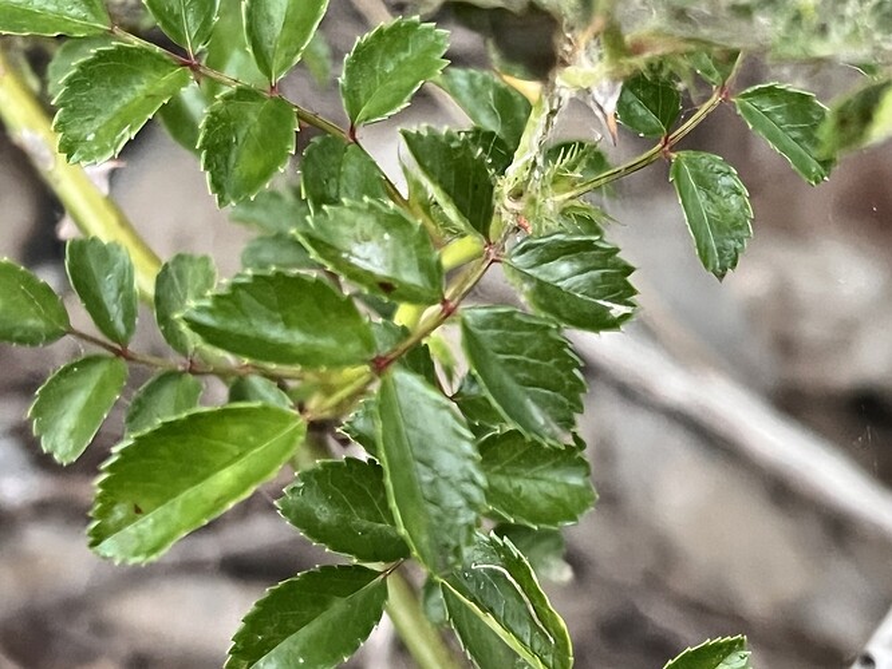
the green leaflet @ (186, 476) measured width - 0.010 m
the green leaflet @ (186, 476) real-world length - 0.023 m
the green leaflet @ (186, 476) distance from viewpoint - 0.128 m
